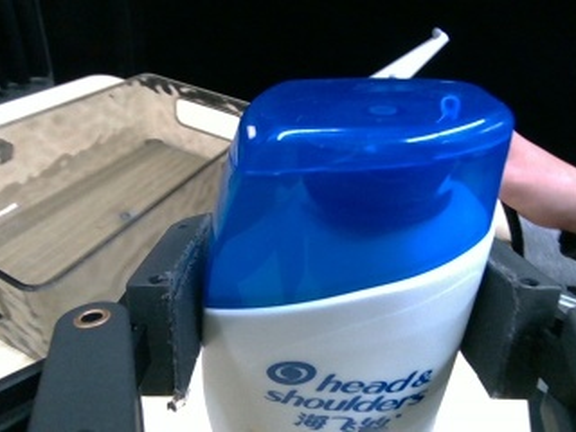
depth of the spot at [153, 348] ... 7cm
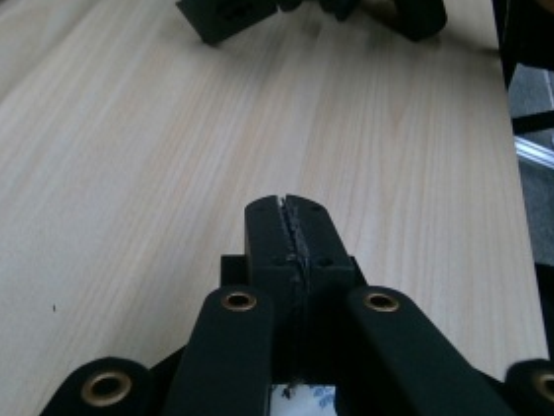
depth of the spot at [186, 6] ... 18cm
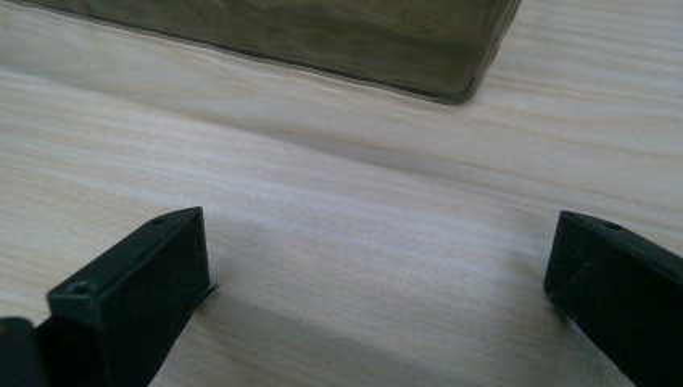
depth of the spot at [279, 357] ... 9cm
